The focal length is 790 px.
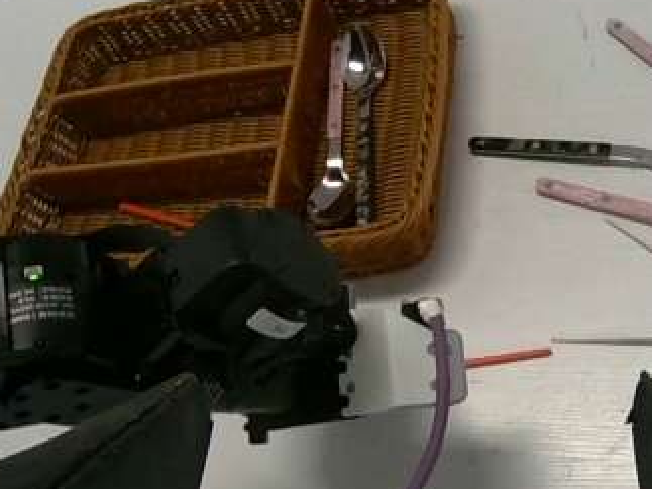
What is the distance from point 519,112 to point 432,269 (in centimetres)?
15.4

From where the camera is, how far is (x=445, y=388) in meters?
0.420

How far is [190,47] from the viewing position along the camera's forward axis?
2.732 ft

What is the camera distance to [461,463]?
1.701ft

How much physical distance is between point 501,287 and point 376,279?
3.99 inches

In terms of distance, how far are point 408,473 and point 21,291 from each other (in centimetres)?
29.2

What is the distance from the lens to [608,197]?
1.845ft

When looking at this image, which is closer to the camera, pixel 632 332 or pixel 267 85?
pixel 632 332

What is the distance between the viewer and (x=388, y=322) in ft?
1.412

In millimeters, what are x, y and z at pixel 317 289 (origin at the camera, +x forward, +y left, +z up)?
(376, 3, -22)

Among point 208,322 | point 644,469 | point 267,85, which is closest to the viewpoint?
point 644,469

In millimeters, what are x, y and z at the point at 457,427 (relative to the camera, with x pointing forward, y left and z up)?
(532, -90, -126)

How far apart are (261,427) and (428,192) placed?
20.1 centimetres

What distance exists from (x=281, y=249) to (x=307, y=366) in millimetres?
106

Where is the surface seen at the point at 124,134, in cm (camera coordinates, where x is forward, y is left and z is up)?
(81.2, 19.1, 10.4)

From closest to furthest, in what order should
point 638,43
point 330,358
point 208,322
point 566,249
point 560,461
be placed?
point 208,322
point 330,358
point 560,461
point 566,249
point 638,43

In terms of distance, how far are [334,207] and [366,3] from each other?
0.728 ft

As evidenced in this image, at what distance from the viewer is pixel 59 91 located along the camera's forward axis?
31.81 inches

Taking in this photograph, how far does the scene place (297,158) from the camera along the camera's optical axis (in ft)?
2.162

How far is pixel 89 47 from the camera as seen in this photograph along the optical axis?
842mm

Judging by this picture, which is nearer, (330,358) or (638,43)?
(330,358)

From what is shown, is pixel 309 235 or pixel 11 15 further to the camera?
pixel 11 15

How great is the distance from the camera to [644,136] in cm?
58.2
